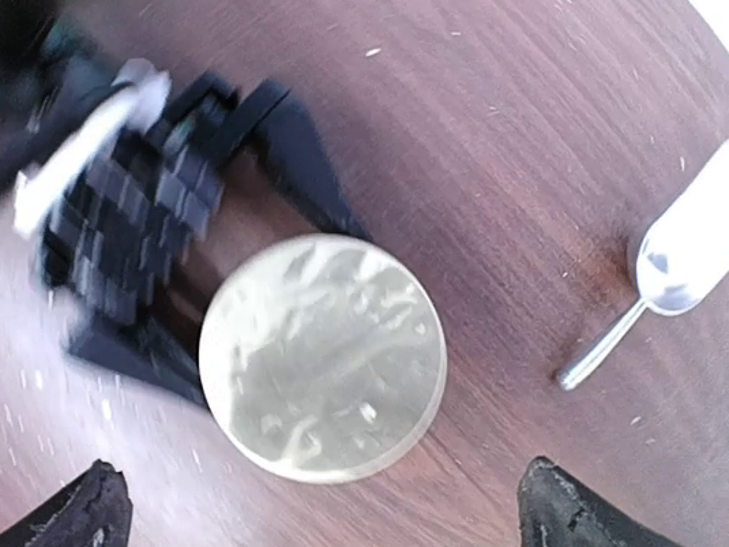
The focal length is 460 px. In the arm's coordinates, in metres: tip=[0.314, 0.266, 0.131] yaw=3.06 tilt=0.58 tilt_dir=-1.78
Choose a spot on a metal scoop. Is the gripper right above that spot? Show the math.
Metal scoop: pixel (687, 250)
Spot straight below the gripper: (309, 439)
Gap right in the image ≈ 0.223 m
Gap up in the image ≈ 0.065 m
Image right, in the arm's axes = (cos(yaw), sin(yaw)) = (cos(3.06), sin(3.06)) = (-0.997, 0.082)
Image up, in the arm's axes = (-sin(yaw), cos(yaw)) = (-0.082, -0.997)
Move = gap right × image right + gap up × image up = 0.223 × (-0.997, 0.082) + 0.065 × (-0.082, -0.997) = (-0.228, -0.047) m
New position = tip + move = (0.314, 0.266) + (-0.228, -0.047) = (0.086, 0.219) m
Distance to move = √((-0.228)² + (-0.047)²) = 0.233 m
Lined up (within 0.02 m)? 0.233 ≥ 0.02, so no
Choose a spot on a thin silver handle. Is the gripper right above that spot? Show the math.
Thin silver handle: pixel (570, 378)
Spot straight below the gripper: (309, 439)
Gap right in the image ≈ 0.137 m
Gap up in the image ≈ 0.002 m
Image right, in the arm's axes = (cos(yaw), sin(yaw)) = (cos(3.06), sin(3.06)) = (-0.997, 0.082)
Image up, in the arm's axes = (-sin(yaw), cos(yaw)) = (-0.082, -0.997)
Move = gap right × image right + gap up × image up = 0.137 × (-0.997, 0.082) + 0.002 × (-0.082, -0.997) = (-0.137, 0.009) m
New position = tip + move = (0.314, 0.266) + (-0.137, 0.009) = (0.177, 0.275) m
Distance to move = √((-0.137)² + 0.009²) = 0.137 m
Lined up (within 0.02 m)? 0.137 ≥ 0.02, so no
